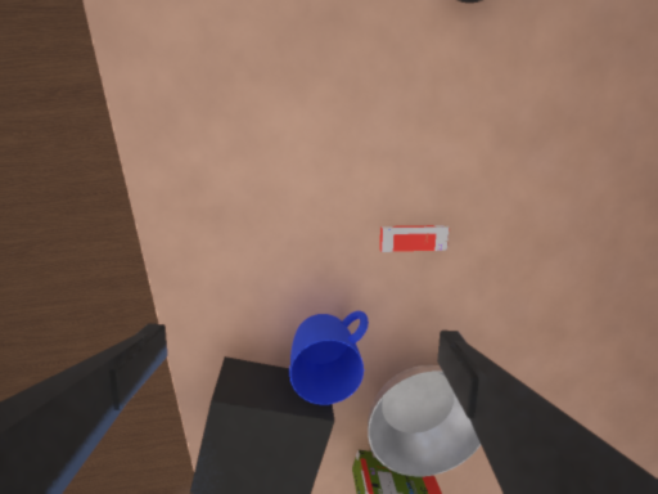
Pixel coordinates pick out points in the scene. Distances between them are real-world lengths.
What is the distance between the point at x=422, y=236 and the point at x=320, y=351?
0.193 m.
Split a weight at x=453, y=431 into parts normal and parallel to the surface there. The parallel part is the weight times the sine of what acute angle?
49 degrees.
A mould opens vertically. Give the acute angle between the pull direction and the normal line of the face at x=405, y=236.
0 degrees.
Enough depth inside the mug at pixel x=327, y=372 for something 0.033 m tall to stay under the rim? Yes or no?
Yes.
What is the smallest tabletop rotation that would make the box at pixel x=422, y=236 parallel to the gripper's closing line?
1 degree.
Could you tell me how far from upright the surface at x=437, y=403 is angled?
90 degrees.
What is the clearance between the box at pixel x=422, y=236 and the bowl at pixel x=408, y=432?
0.143 m.
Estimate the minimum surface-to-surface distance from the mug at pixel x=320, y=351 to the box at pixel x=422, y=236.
0.073 m.
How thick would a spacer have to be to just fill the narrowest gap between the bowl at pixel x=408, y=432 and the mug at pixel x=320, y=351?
0.047 m.
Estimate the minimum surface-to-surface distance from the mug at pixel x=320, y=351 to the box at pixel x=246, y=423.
0.010 m.
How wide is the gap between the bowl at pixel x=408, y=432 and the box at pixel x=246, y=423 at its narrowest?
0.053 m.
